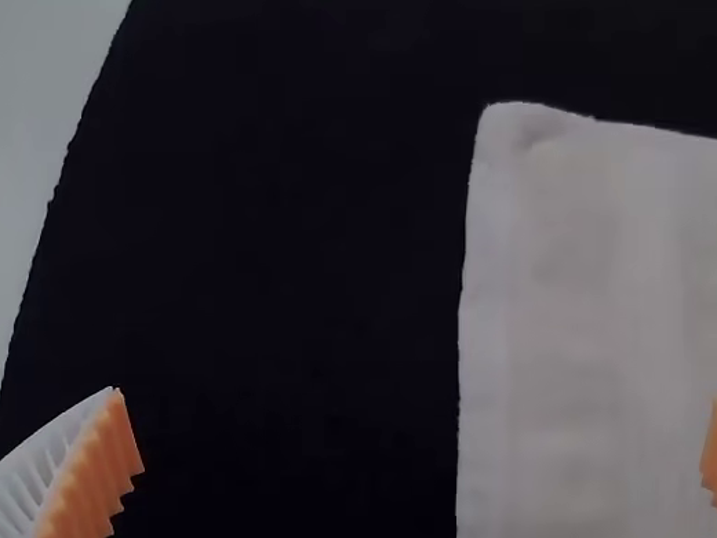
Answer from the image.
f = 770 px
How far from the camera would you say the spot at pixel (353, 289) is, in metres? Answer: 0.30 m
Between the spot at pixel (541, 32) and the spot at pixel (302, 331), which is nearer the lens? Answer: the spot at pixel (302, 331)
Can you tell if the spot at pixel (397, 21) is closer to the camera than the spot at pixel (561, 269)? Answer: no
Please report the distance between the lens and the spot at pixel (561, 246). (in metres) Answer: 0.30 m
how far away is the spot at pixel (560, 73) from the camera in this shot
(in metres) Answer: 0.36 m
